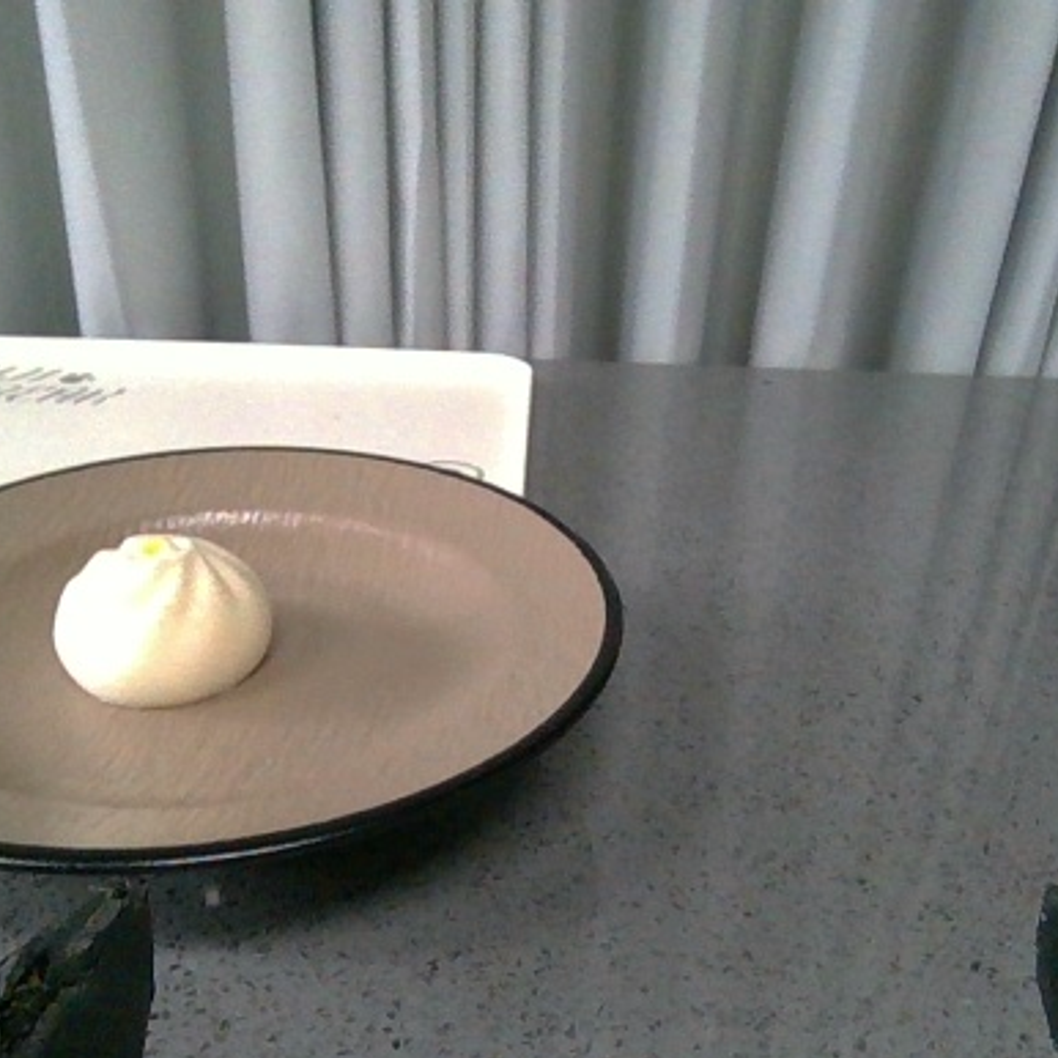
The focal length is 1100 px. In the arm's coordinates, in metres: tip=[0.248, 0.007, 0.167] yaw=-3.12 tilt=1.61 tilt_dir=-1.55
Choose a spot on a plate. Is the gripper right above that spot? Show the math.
Plate: pixel (448, 623)
Where the gripper would land: below the image
Error right in the image ≈ -0.021 m
Error up in the image ≈ 0.229 m
Image right, in the arm's axes = (cos(yaw), sin(yaw)) = (cos(-3.12), sin(-3.12)) = (-1.000, -0.022)
Image up, in the arm's axes = (-sin(yaw), cos(yaw)) = (0.022, -1.000)
Move = error right × image right + error up × image up = -0.021 × (-1.000, -0.022) + 0.229 × (0.022, -1.000) = (0.026, -0.229) m
Goal = tip + move = (0.248, 0.007) + (0.026, -0.229) = (0.274, -0.222) m
Length of the move = √(0.026² + (-0.229)²) = 0.230 m
Lined up (within 0.02 m)? 0.230 ≥ 0.02, so no
